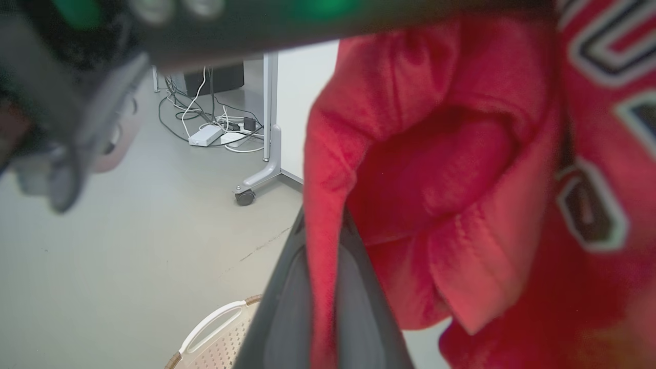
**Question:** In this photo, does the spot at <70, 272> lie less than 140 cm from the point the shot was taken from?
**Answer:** Yes

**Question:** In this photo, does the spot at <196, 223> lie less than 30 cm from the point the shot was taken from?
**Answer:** No

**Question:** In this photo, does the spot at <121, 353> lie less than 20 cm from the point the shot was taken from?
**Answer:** No

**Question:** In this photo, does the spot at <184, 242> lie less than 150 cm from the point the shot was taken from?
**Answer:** Yes

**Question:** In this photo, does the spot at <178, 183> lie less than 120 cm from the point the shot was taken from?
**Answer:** Yes

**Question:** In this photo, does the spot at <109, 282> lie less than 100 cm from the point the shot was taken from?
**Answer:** Yes

